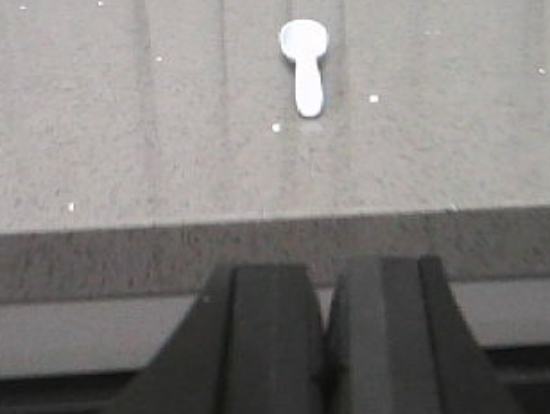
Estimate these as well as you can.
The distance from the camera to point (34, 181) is 493 millimeters.
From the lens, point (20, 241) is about 445 millimeters away.
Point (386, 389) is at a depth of 92 millimeters.
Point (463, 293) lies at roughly 459 millimeters from the camera.
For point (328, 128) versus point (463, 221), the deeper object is point (328, 128).
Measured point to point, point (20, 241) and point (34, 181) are 57 millimeters apart.
